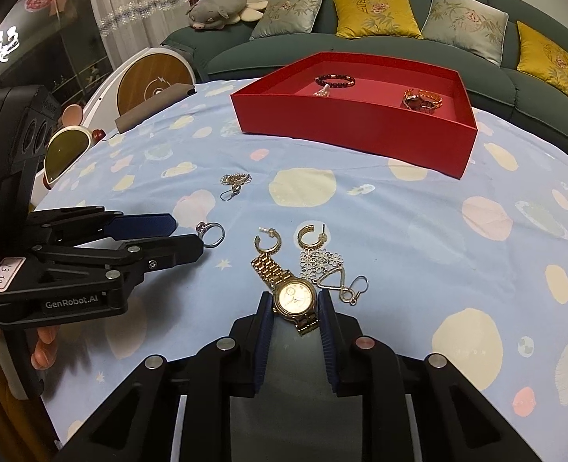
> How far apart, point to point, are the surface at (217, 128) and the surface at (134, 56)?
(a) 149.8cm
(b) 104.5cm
b
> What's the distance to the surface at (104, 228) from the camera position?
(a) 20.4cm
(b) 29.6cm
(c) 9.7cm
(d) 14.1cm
d
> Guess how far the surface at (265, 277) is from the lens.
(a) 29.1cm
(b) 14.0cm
b
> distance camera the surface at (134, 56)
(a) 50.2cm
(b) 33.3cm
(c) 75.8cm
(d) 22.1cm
c
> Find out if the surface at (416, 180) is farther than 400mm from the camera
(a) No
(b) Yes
a
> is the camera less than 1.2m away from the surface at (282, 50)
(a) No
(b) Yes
b
